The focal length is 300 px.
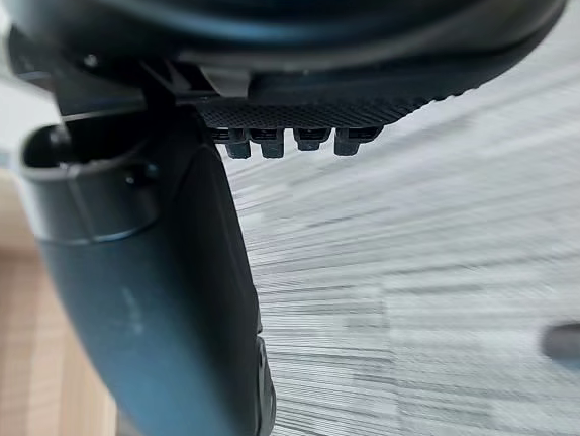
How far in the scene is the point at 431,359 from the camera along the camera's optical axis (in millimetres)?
542

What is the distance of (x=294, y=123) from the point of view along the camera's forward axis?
8.2 centimetres

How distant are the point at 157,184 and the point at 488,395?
62.4 centimetres

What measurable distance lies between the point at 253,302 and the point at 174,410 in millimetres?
30

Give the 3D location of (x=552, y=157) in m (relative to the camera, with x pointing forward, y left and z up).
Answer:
(0.480, -0.424, 0.098)

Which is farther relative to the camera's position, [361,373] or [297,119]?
[361,373]

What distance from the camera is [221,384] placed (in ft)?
0.236

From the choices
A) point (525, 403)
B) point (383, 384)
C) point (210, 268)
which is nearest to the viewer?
point (210, 268)

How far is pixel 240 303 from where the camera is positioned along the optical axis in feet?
0.245

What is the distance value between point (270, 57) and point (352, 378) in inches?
27.41

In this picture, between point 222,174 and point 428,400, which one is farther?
point 428,400

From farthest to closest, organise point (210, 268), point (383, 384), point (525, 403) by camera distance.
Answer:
point (383, 384), point (525, 403), point (210, 268)

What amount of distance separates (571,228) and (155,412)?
0.600 m

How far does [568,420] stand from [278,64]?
63.1cm

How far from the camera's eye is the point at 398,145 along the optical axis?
25.19 inches

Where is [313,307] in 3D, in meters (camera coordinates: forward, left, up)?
(0.713, -0.056, -0.208)

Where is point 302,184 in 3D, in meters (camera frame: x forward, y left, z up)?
(0.783, -0.032, 0.087)

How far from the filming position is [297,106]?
68 millimetres

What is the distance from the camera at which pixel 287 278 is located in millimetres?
772

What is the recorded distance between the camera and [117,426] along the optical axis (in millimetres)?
1120

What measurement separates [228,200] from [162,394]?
4.6 centimetres

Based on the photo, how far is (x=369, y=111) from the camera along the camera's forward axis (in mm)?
73

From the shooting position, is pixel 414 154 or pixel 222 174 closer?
pixel 222 174
